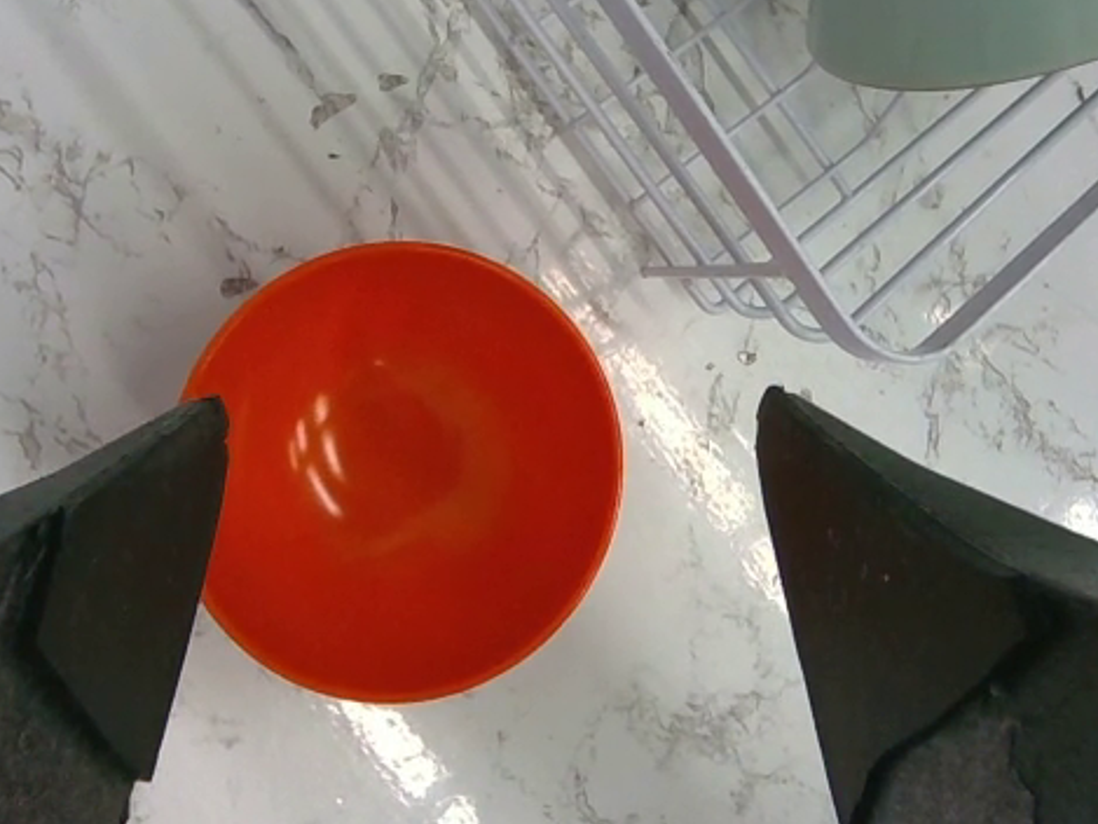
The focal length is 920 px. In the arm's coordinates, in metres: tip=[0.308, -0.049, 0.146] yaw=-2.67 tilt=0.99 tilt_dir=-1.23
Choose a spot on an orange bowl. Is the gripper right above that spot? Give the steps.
Orange bowl: at (427, 441)
Spot straight below the gripper: (417, 409)
Gap right in the picture ≈ 0.003 m
Gap up in the picture ≈ -0.008 m
Picture right, in the arm's axes = (cos(yaw), sin(yaw)) = (cos(-2.67), sin(-2.67)) = (-0.891, -0.454)
Picture up, in the arm's axes = (-sin(yaw), cos(yaw)) = (0.454, -0.891)
Move = gap right × picture right + gap up × picture up = 0.003 × (-0.891, -0.454) + (-0.008) × (0.454, -0.891) = (-0.006, 0.006) m
Target = tip + move = (0.308, -0.049) + (-0.006, 0.006) = (0.302, -0.043) m
Distance to move = √((-0.006)² + 0.006²) = 0.008 m
Lined up (within 0.02 m)? 0.008 < 0.02, so yes
